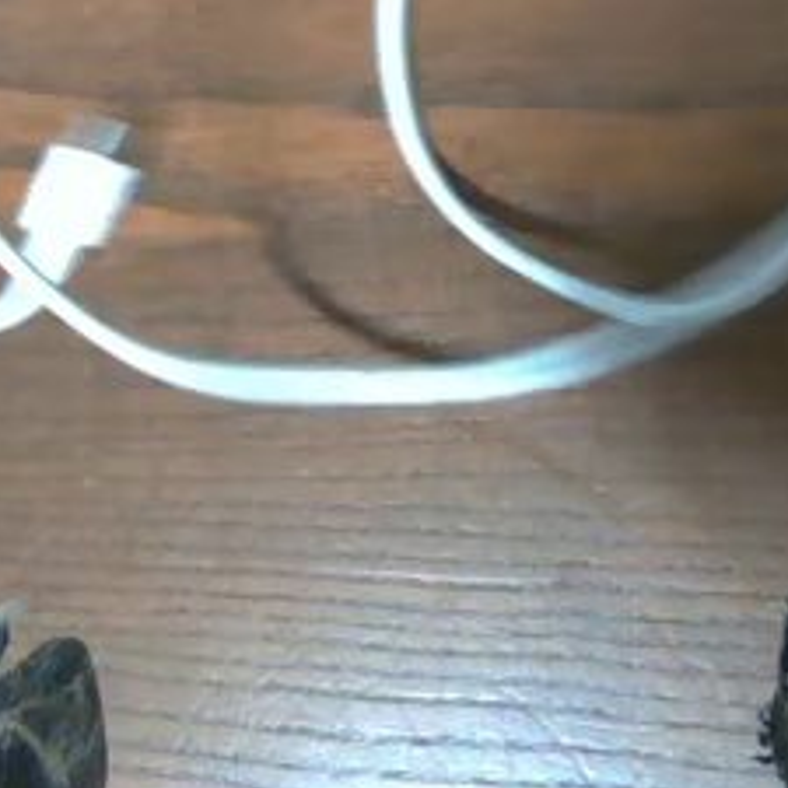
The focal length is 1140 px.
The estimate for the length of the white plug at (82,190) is 30 millimeters.
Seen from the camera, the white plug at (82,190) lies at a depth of 208 millimeters.
